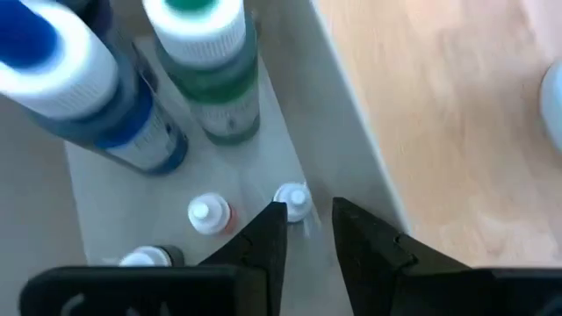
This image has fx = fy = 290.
distance left right from fingers to the green-capped bottle near x=212, y=61?
=> 3.2 cm to the left.
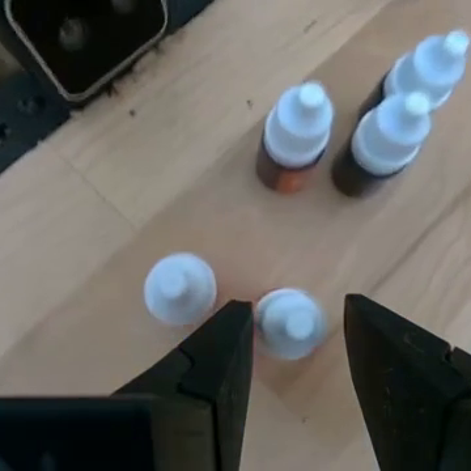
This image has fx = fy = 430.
distance left right from fingers to the orange bottle?
=> 0.2 cm to the left.
